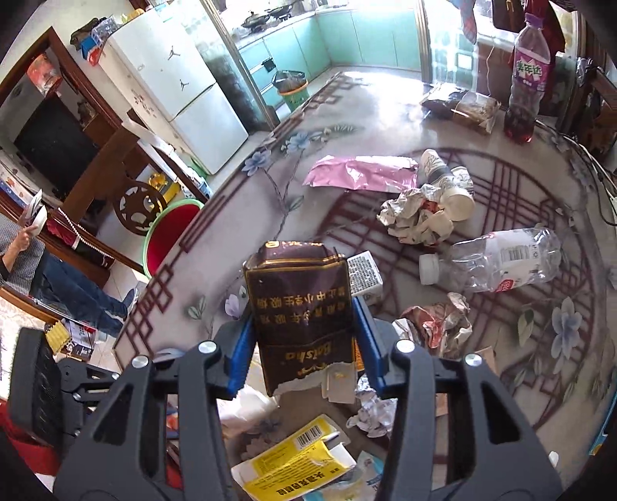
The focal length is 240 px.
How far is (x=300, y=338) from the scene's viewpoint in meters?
0.095

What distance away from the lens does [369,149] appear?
0.361 meters

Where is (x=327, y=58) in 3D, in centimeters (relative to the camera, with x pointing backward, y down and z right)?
(-218.9, -217.8, 24.6)

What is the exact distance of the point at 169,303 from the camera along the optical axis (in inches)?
13.17

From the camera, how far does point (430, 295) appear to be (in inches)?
9.06

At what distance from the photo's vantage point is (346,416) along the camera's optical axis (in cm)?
19.5

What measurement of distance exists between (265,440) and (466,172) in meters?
0.419

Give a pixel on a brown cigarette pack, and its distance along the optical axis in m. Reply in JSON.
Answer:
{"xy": [303, 304], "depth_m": 0.096}

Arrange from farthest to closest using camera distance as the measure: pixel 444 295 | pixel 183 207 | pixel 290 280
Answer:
pixel 183 207 > pixel 444 295 > pixel 290 280

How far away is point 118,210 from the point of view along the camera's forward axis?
57.4 cm

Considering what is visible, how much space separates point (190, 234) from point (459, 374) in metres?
0.431

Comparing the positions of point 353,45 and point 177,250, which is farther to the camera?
point 353,45

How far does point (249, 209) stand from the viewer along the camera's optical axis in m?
0.374

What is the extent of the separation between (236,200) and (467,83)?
1062 mm

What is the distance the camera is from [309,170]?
0.376 meters

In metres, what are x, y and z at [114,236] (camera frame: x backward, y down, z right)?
(-1.943, -0.055, -2.088)

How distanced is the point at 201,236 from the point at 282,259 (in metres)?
0.329

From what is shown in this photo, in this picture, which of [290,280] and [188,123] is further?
[188,123]
